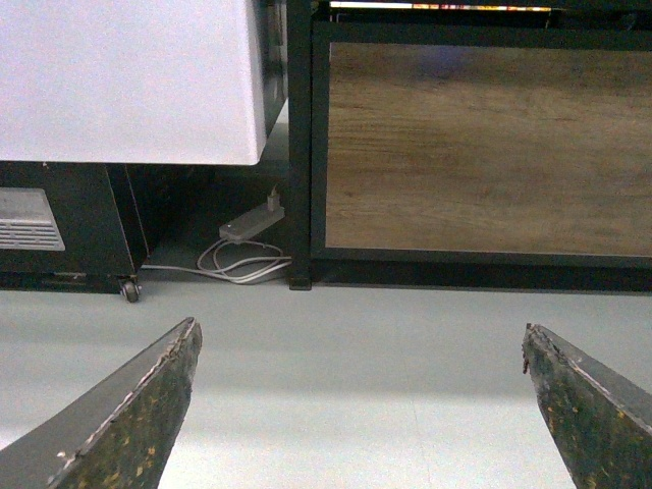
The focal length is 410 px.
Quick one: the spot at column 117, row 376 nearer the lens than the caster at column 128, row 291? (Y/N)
Y.
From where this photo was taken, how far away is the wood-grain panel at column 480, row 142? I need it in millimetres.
771 mm.
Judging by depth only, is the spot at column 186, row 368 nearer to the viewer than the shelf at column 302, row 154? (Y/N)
Y.
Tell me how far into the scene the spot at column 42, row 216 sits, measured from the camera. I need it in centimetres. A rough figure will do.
82 cm.
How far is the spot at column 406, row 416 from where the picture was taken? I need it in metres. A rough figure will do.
0.70 m.
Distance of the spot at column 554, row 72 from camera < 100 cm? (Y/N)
Y.
